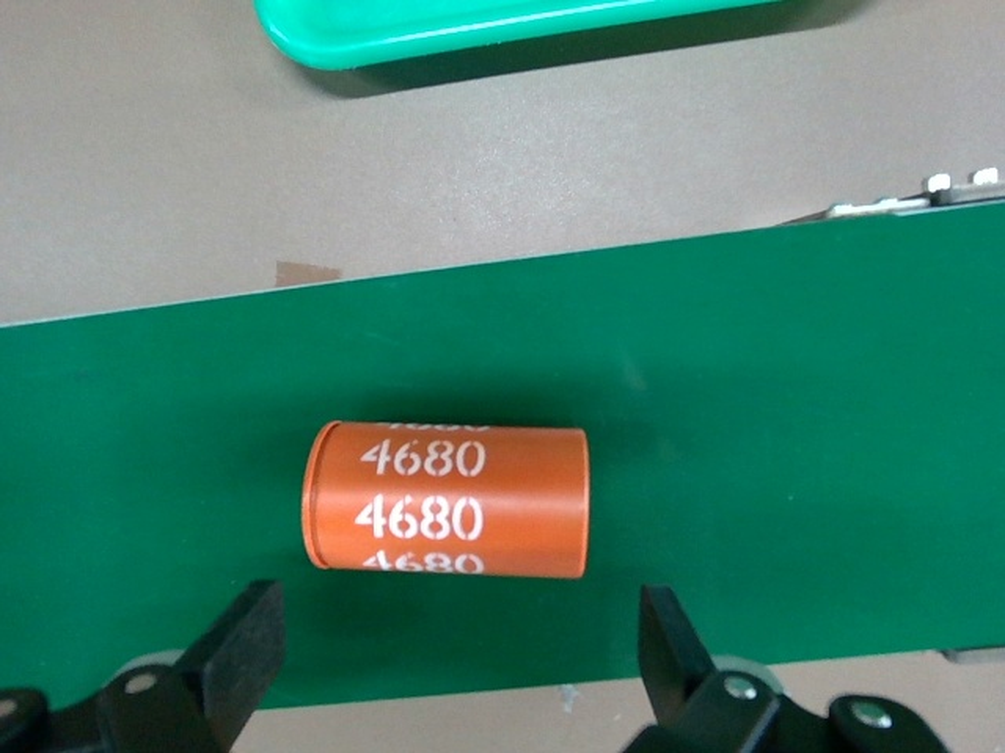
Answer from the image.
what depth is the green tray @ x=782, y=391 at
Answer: about 19.6 centimetres
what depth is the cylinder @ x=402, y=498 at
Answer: about 15.6 centimetres
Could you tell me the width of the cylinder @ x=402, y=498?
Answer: about 4.0 centimetres
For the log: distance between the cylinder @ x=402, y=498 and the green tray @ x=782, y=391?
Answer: about 12.6 centimetres
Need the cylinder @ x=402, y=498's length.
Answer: about 7.3 centimetres
